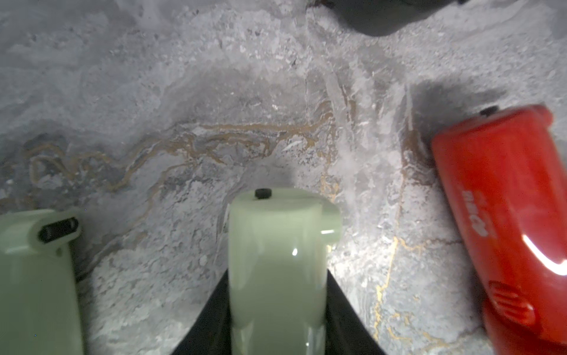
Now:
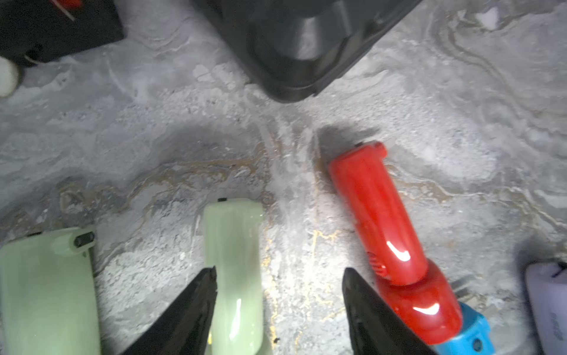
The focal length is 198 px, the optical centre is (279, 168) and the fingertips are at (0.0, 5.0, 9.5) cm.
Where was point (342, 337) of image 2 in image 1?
out of view
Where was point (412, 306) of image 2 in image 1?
out of view
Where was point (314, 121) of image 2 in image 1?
[409, 73]
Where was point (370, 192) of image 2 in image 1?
[521, 188]
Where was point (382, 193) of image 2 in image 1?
[546, 190]
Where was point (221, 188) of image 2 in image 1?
[263, 165]
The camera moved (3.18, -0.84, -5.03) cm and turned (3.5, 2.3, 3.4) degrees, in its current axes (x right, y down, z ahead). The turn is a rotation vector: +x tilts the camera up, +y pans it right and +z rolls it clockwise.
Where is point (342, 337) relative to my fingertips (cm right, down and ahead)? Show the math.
Same point in image 1: out of view, so can't triangulate
Depth ≈ 15.8 cm
Right of the camera ≈ 5.0 cm
Down from the camera ≈ 12.6 cm
From the fingertips = (right, down, depth) − fingertips = (5.0, 12.6, 15.8) − (0.0, 5.0, 9.5) = (5.0, 7.6, 6.3) cm
Between the fingers? no
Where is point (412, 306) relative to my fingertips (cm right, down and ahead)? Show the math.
Same point in image 1: out of view, so can't triangulate
Depth ≈ 12.4 cm
Right of the camera ≈ 8.3 cm
Down from the camera ≈ 8.2 cm
From the fingertips = (right, down, depth) − fingertips = (8.3, 8.2, 12.4) − (0.0, 5.0, 9.5) = (8.3, 3.2, 2.9) cm
Between the fingers? no
